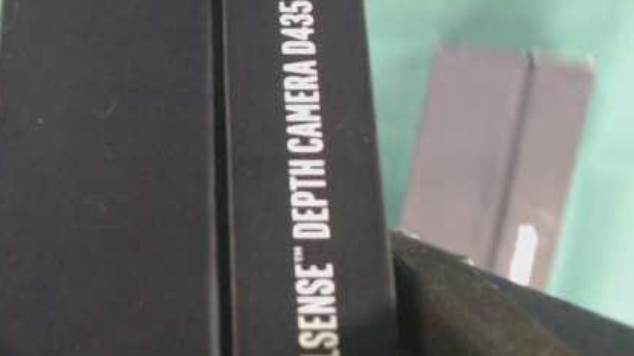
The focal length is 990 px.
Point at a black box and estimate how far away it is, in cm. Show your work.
Position in the image: (294, 253)
Endpoints: (230, 190), (379, 185)
Apparent span = √((379 - 230)² + (190 - 185)²) = 149 px
True span ≈ 2.0 cm
Distance from the camera = focal length · true span / apparent span = 990 · 2.0 / 149 = 13.3 cm
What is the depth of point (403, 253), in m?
0.14
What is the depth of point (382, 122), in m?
0.43
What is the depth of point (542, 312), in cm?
11.6
